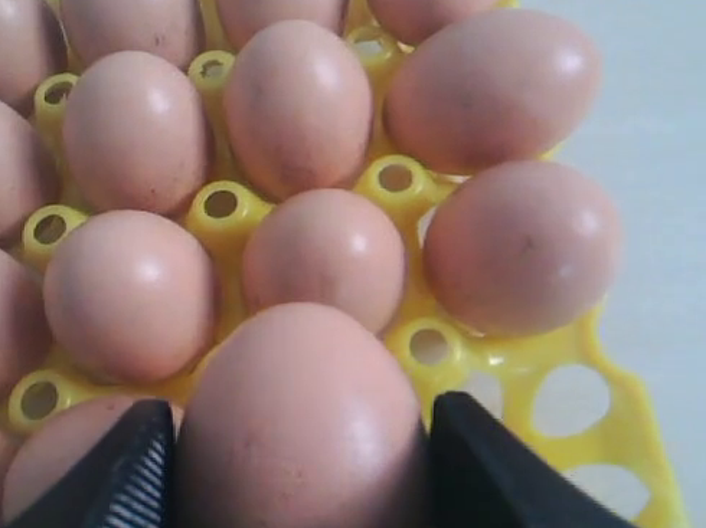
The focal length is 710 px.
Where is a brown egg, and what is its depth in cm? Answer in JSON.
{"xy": [301, 455], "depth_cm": 9.3}
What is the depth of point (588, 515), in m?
0.079
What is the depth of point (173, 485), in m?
0.110
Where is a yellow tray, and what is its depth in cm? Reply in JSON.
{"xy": [229, 210], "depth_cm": 19.1}
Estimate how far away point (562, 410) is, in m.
0.208
